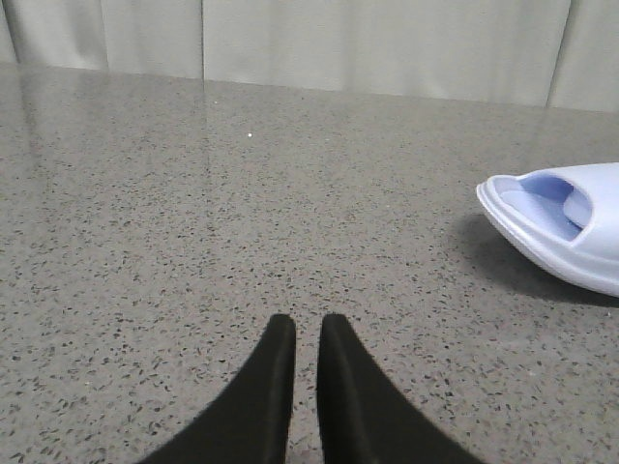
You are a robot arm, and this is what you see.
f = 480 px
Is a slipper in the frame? yep
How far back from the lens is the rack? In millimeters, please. not found
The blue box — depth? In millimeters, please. no blue box in view
